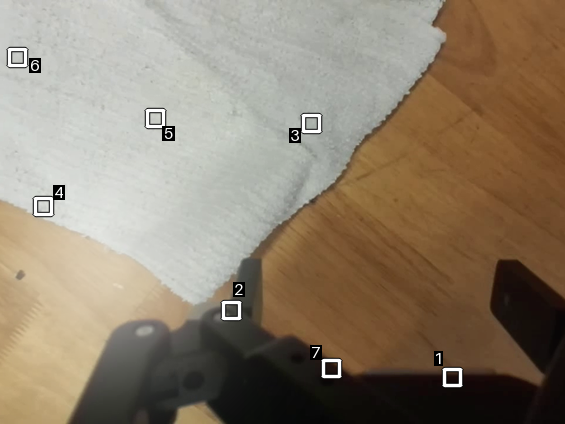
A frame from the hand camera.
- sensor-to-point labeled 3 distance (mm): 241
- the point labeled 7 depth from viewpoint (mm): 87
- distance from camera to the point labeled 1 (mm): 93
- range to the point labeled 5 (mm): 238
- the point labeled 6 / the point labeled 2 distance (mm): 202
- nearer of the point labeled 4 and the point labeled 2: point labeled 2
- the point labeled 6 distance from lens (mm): 233
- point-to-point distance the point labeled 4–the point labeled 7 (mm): 218
